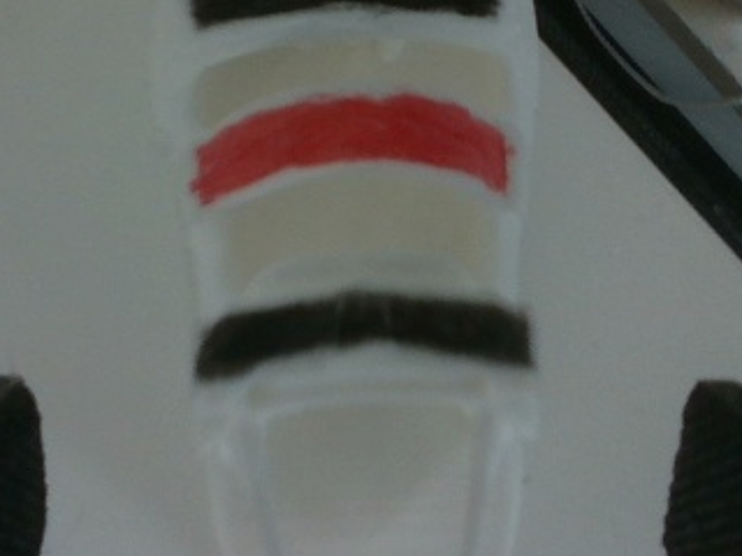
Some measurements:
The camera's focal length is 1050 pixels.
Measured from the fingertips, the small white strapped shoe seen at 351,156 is 70 millimeters away.
